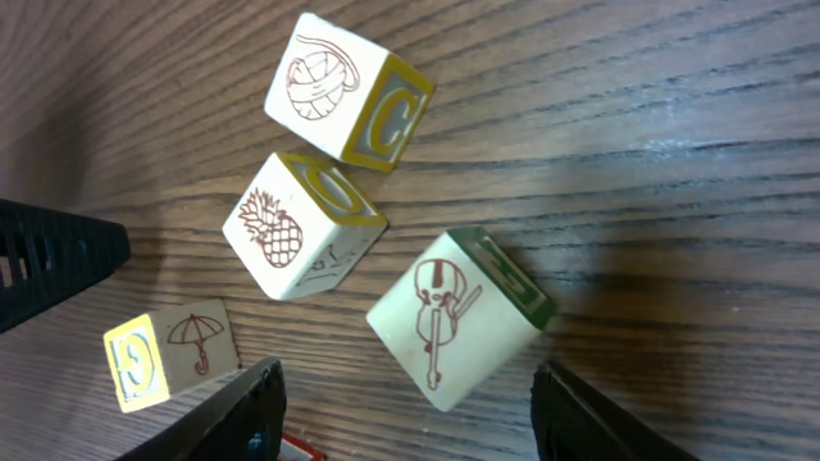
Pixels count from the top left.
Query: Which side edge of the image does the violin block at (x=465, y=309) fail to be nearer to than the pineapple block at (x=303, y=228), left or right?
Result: left
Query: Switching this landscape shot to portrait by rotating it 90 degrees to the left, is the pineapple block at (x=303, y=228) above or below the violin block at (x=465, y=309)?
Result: below
